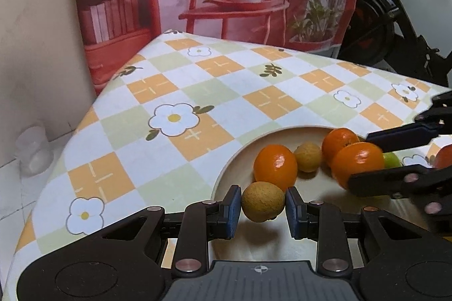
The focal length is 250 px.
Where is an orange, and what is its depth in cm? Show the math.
Location: (275, 163)
Endpoints: (255, 158), (296, 173)
Size in the image = √((296 - 255)² + (173 - 158)²) = 44 px
Real size ≈ 3.5 cm
Distance = focal length · real size / size in the image = 250 · 3.5 / 44 = 19.9 cm
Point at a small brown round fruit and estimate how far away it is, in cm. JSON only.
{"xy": [262, 199], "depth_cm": 14.8}
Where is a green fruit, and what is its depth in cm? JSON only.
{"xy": [392, 160], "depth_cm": 20.2}
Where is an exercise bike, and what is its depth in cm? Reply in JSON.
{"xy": [369, 41], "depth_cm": 126.7}
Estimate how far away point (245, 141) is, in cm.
25.6
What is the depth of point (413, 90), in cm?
42.2
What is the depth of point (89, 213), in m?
0.166
